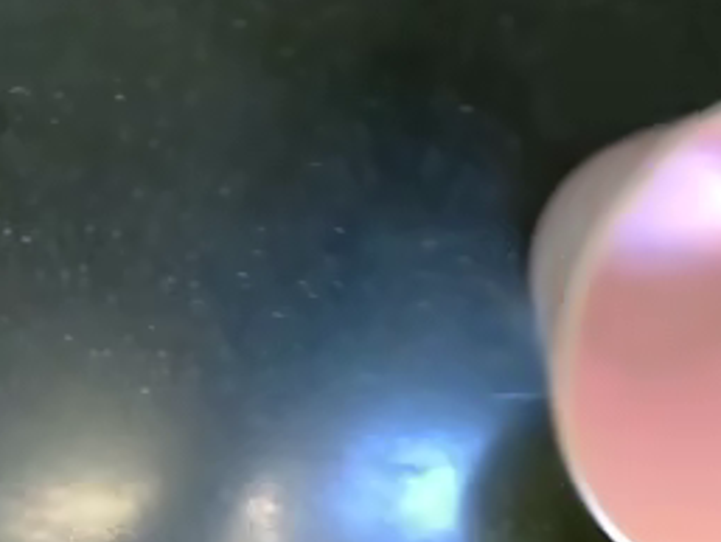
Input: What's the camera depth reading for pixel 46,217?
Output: 193 millimeters.
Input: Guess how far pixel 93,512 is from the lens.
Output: 203 millimeters.
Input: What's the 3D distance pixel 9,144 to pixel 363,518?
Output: 104 millimeters.
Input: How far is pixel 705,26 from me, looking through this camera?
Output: 192 millimeters.
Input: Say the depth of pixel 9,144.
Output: 191 millimeters.
